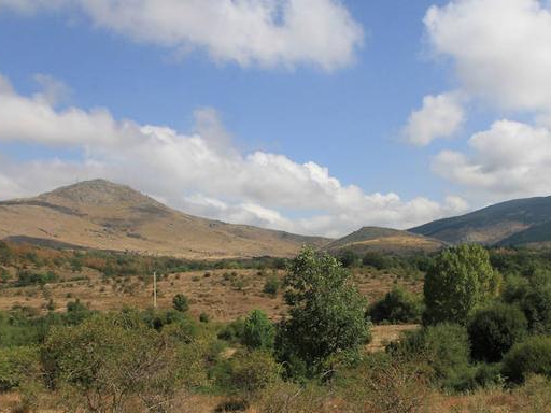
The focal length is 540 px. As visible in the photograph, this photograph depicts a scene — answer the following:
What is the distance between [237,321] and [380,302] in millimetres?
18340

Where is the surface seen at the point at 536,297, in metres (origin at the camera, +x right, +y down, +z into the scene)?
(20.82, 7.27, 43.38)

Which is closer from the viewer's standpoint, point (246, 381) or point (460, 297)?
point (246, 381)

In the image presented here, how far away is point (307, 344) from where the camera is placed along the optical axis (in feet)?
77.8

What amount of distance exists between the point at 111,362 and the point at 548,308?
129 feet

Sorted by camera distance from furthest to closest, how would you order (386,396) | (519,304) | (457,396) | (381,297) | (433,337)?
(381,297), (519,304), (433,337), (457,396), (386,396)

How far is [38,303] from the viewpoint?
68575 mm

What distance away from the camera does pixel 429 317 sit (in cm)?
4644

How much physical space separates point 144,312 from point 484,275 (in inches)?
1260

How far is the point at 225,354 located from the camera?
42047mm

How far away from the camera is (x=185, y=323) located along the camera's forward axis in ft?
149

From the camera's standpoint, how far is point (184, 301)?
63.9 meters

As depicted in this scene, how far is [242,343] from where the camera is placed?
148 ft

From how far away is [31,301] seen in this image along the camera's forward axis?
230ft

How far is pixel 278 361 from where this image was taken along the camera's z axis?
32814mm

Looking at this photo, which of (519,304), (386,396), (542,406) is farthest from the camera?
(519,304)

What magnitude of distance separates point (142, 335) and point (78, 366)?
6.35ft

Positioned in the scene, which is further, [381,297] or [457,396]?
[381,297]

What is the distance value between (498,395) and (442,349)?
15062mm

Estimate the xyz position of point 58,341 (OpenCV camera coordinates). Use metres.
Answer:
(-6.46, 4.03, 16.02)

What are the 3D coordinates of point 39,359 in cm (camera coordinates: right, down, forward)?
(-842, 547, 1915)

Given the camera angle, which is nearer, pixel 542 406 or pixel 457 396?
pixel 542 406

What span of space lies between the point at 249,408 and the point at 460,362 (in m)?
17.3
